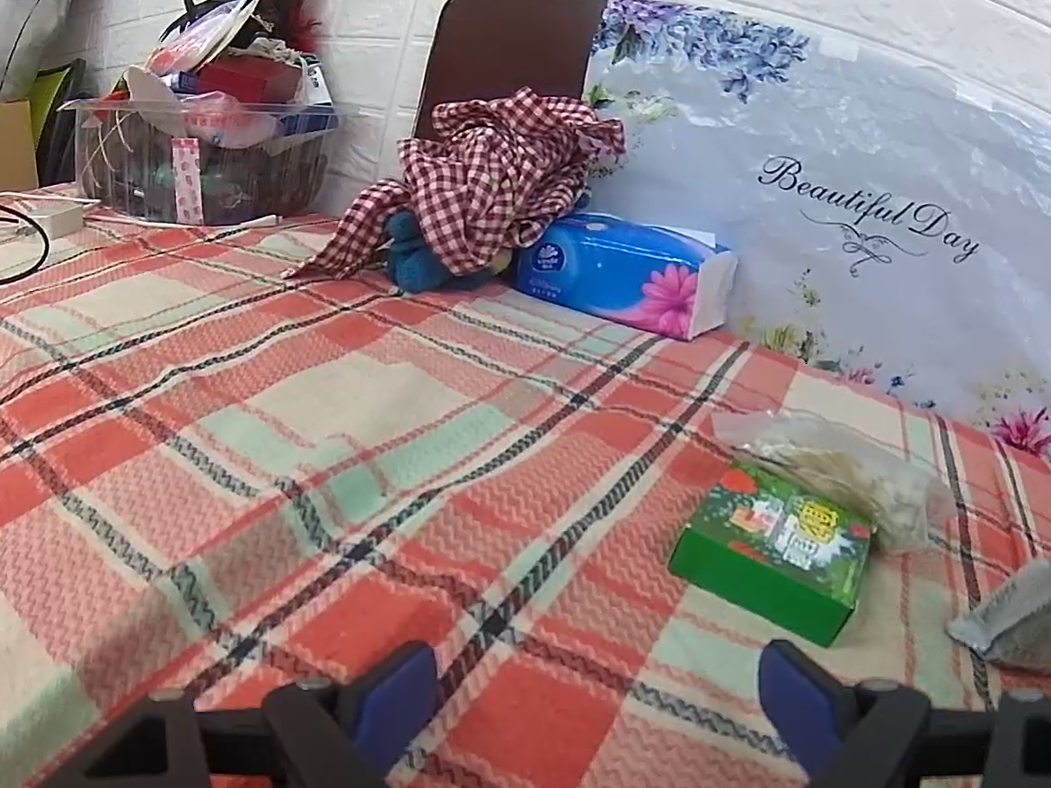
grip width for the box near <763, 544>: 5.9 cm
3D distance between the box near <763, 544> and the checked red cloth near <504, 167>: 30.2 cm
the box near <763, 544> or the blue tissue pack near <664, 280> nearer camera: the box
